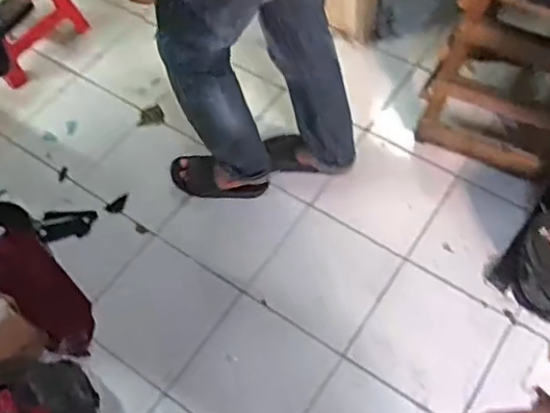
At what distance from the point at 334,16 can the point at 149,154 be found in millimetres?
719

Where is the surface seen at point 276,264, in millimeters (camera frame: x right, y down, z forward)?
(8, 149, 1582)

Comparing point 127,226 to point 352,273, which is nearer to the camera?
point 352,273

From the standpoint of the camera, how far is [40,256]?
154.4 centimetres

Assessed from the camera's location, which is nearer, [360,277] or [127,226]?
[360,277]

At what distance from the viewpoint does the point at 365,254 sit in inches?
61.30

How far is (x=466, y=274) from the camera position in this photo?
60.03 inches

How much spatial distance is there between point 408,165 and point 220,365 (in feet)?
2.419

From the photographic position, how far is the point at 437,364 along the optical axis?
142.2 cm

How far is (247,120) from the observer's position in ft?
5.007

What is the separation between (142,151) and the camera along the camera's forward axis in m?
1.806

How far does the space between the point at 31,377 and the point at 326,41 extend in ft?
3.166

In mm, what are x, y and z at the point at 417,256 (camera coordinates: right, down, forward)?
(376, 129, 1559)

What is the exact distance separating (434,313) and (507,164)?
0.469 meters

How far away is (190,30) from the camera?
116.5cm

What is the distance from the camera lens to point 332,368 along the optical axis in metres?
1.430

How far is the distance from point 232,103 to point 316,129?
237mm

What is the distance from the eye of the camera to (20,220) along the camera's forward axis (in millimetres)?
1549

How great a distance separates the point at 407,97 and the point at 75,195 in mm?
1082

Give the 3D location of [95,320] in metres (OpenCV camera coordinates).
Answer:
(-0.441, 0.282, 1.553)
